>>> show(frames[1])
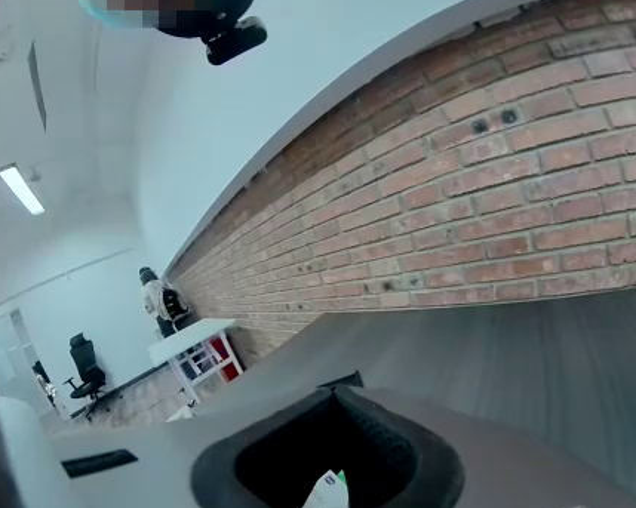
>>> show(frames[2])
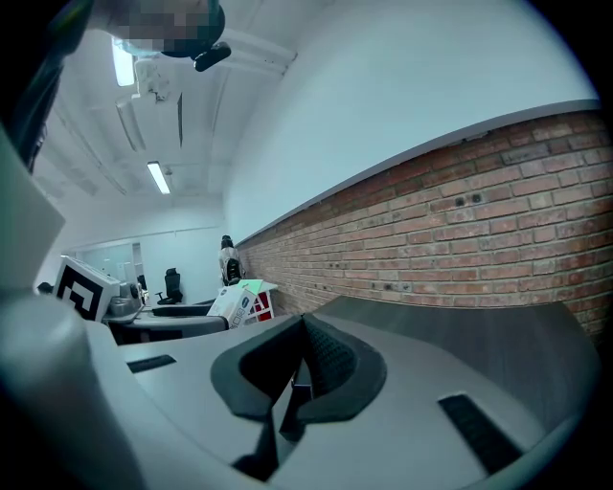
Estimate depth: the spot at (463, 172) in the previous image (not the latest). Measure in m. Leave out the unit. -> 0.461
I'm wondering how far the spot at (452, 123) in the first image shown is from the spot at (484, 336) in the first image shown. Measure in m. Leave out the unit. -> 0.500
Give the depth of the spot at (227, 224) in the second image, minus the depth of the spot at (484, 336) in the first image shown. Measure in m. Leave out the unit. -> 2.884
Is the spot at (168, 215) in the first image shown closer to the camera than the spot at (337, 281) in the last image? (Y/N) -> N
